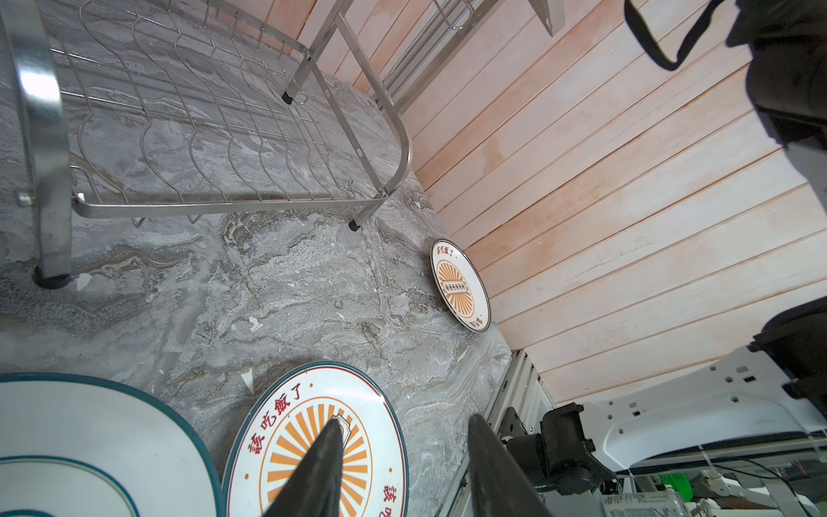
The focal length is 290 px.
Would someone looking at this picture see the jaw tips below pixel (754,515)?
No.
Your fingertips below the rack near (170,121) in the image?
Yes.
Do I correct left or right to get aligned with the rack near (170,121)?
Left.
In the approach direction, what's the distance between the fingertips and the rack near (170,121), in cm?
~26.9 centimeters.
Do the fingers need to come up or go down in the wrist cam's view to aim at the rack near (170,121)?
Up.
